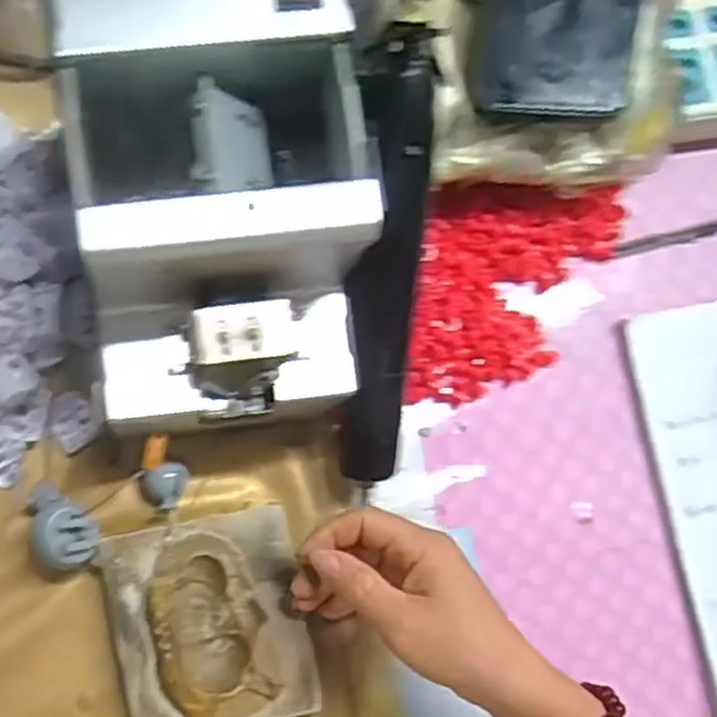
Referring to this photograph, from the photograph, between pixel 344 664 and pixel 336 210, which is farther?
pixel 344 664

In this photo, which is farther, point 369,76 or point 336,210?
point 369,76

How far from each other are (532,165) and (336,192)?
0.193m

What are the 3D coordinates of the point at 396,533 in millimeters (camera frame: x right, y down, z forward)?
(16, 86, 356)

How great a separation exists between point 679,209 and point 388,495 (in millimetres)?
277

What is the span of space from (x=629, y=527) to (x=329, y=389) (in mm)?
230

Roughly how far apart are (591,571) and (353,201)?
0.285 metres

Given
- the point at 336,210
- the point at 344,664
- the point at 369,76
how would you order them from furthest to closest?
the point at 344,664 → the point at 369,76 → the point at 336,210

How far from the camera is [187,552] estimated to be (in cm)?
37.8

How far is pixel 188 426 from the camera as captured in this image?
369 mm

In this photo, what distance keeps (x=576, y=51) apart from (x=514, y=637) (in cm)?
31.3

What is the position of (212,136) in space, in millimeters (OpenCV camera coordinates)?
(-66, -93, 332)

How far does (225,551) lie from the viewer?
383 millimetres

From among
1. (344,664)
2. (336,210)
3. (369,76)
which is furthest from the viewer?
(344,664)

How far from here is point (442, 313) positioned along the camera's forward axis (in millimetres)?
481

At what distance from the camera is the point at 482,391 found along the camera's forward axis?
48.3 centimetres

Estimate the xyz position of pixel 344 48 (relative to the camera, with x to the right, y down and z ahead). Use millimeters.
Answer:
(-12, -128, 349)

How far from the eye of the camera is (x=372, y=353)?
396 millimetres

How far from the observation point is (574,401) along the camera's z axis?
0.507 metres

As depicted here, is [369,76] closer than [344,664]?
Yes

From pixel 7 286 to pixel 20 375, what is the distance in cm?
5.0

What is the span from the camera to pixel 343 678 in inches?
16.27

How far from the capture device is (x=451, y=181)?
0.473 meters
